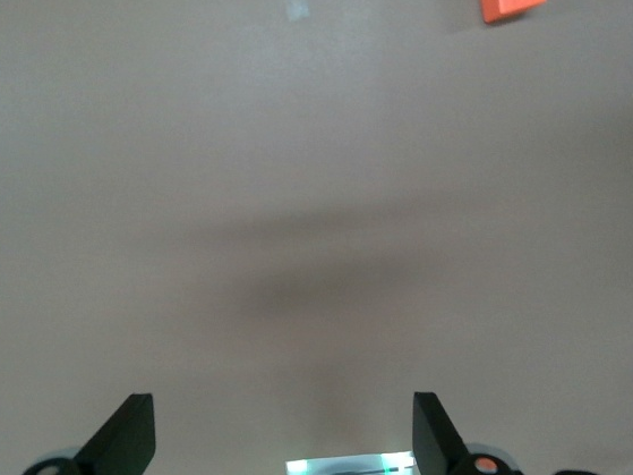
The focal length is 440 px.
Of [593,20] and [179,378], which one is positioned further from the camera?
[179,378]

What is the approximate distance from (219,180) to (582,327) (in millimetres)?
542

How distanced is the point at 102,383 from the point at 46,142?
0.351m

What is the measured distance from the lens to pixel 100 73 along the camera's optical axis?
52.2cm

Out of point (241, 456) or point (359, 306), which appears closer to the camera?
point (359, 306)

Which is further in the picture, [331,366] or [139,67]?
[331,366]

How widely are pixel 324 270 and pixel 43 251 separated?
0.380 meters

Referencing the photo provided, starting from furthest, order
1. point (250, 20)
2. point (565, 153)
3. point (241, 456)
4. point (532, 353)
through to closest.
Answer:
point (241, 456) > point (532, 353) > point (565, 153) > point (250, 20)

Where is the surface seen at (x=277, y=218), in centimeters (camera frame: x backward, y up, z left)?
(-57.4, 2.5, 5.0)

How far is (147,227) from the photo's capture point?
0.576 m

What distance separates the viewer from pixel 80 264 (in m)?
0.591

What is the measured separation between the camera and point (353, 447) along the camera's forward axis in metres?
0.676

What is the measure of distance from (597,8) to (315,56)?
330 millimetres

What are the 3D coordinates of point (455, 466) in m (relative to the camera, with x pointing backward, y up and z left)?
(-0.110, -0.058, -0.035)

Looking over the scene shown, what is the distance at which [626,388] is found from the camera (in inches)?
25.54

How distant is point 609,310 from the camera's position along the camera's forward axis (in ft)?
2.010

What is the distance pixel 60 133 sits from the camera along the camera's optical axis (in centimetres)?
54.1

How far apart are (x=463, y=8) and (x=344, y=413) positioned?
56.5 centimetres

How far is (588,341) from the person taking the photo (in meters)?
0.626

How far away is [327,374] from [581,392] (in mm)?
379

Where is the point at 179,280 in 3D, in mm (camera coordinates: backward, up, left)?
(-598, -59, 187)

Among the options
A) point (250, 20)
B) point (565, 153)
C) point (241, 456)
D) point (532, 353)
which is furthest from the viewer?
point (241, 456)

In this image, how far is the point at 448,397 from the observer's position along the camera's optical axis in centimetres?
65.1
